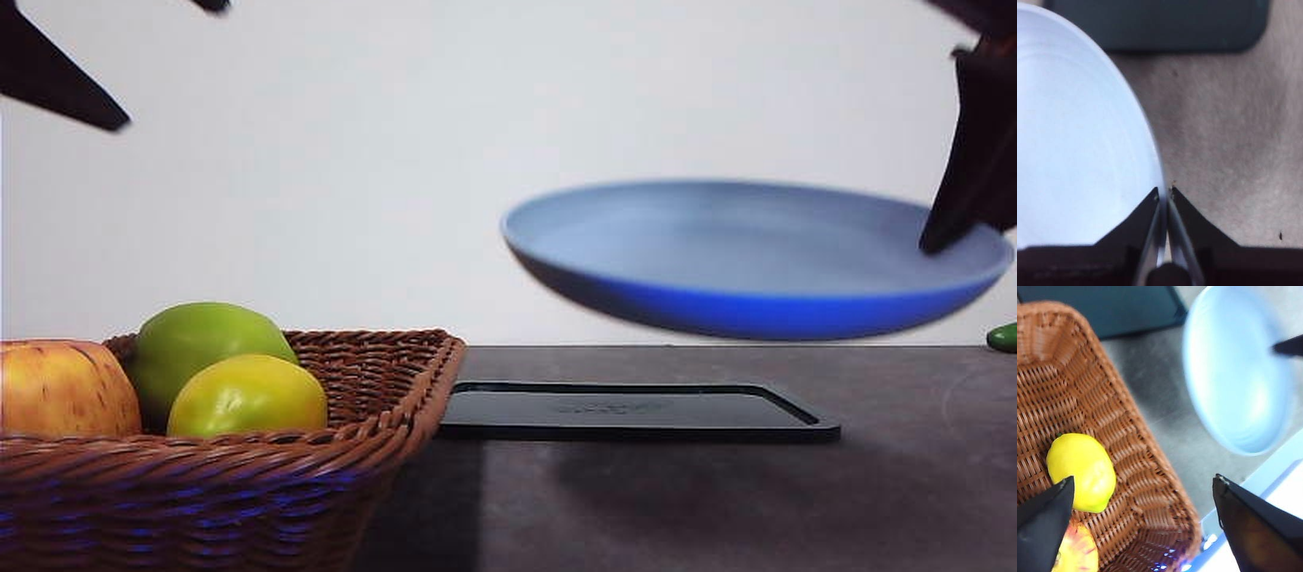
Should the end effector go left or right so it's aligned with the basket seen at column 1128, row 441?
Left
Find the distance between the basket seen at column 1128, row 441 and the camera.
About 29.3 cm
